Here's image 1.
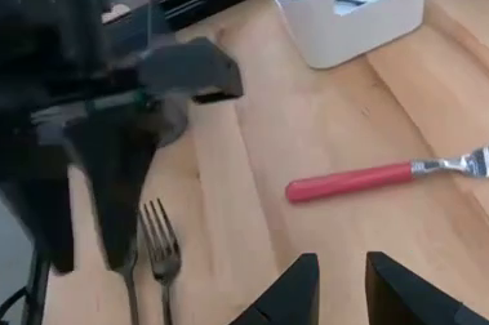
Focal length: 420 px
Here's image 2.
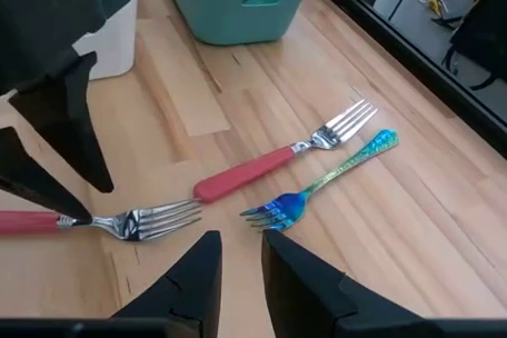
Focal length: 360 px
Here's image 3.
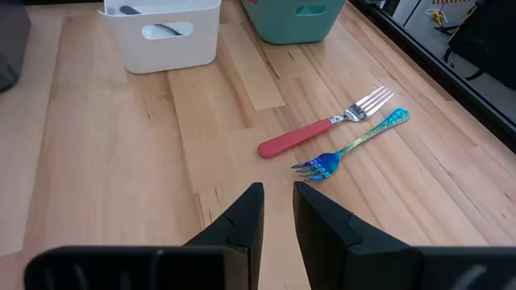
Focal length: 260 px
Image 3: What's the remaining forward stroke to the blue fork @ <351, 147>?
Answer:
186 mm
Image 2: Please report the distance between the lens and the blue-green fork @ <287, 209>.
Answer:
280 mm
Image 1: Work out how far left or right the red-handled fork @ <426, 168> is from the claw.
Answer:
75 mm right
